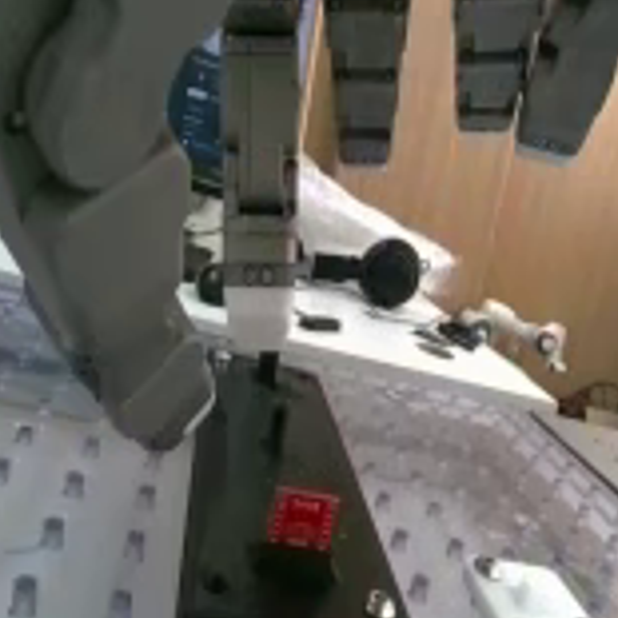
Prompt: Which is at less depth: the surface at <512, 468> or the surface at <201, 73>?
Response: the surface at <512, 468>

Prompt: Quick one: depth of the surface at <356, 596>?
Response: 0.166 m

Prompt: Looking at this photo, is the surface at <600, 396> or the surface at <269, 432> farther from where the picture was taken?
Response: the surface at <600, 396>

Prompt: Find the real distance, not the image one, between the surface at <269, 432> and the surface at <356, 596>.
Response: 0.083 m

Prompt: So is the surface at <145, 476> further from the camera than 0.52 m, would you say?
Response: no

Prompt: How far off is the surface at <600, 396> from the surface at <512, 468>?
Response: 3.122 m

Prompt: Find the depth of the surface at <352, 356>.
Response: 0.694 m

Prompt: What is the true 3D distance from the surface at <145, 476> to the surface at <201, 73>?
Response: 0.858 m

